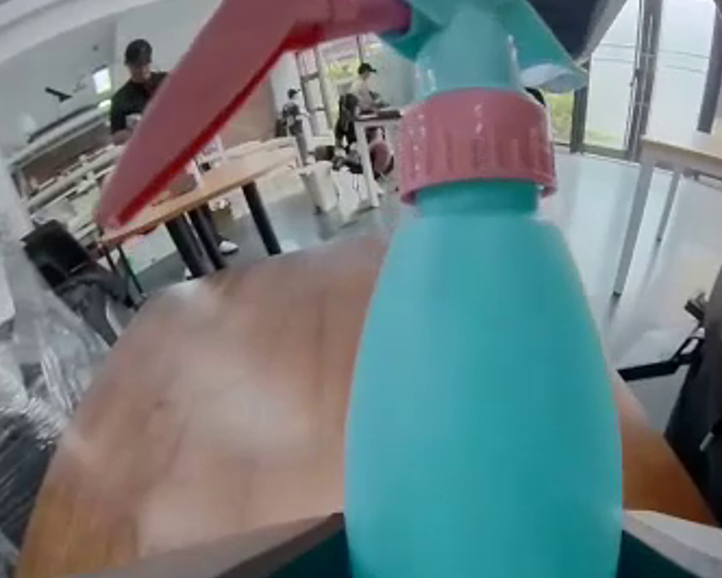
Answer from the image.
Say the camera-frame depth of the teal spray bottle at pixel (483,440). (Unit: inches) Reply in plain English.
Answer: Measured from the camera, the teal spray bottle at pixel (483,440) is 2.3 in away.
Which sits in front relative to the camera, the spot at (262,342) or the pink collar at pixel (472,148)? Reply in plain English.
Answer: Weighing the spot at (262,342) against the pink collar at pixel (472,148) for camera distance, the nearer is the pink collar at pixel (472,148).
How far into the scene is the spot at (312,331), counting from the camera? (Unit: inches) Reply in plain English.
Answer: From where the picture was taken, the spot at (312,331) is about 13.8 in away.
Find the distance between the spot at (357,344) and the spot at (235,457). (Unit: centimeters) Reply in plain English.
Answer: The spot at (357,344) and the spot at (235,457) are 14.1 cm apart.
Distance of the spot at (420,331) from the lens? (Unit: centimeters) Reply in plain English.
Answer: Looking through the camera, the spot at (420,331) is about 7.3 cm away.
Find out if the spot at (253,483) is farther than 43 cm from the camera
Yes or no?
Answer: no
